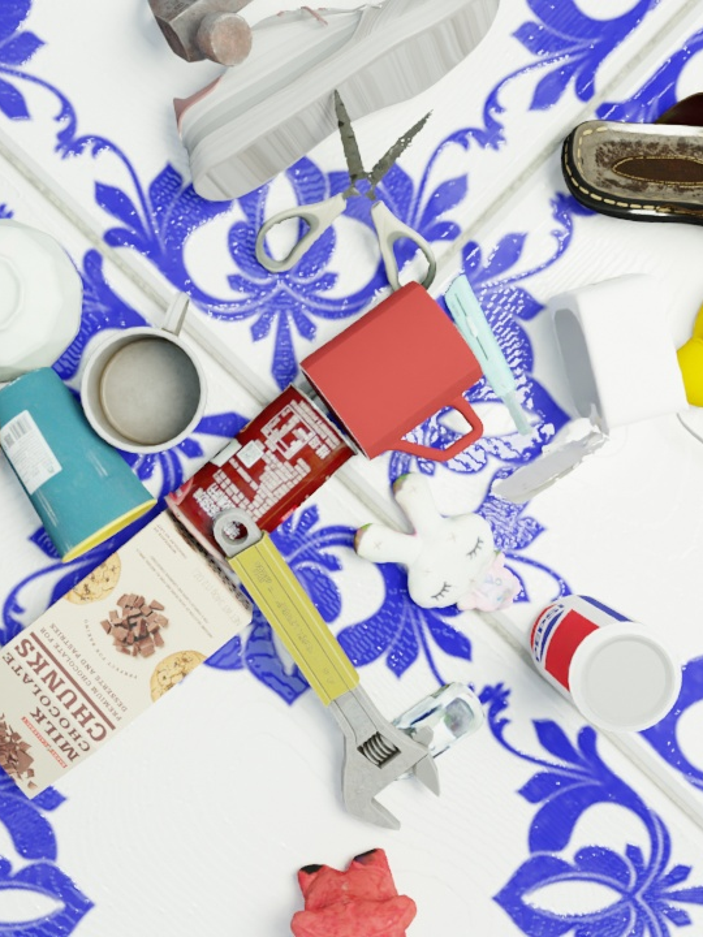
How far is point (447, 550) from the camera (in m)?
0.831
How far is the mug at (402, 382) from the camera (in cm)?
82.1
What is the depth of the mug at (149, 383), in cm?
82.7
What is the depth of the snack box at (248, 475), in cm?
83.1
